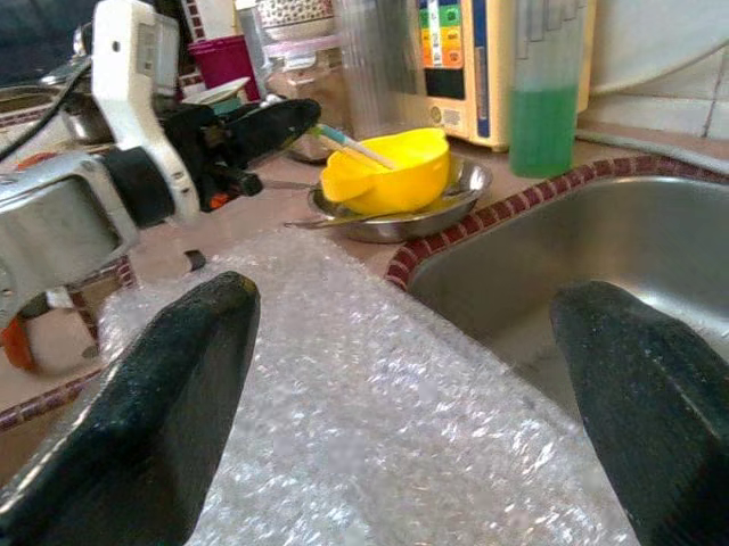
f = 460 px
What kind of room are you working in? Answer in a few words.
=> A kitchen, by the sink
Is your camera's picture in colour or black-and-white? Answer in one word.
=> Colour
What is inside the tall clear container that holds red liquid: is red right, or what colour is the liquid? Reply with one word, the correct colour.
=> Green
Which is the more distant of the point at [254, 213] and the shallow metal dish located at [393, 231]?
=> the point at [254, 213]
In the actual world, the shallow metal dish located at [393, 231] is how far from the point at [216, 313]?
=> roughly 29.4 centimeters
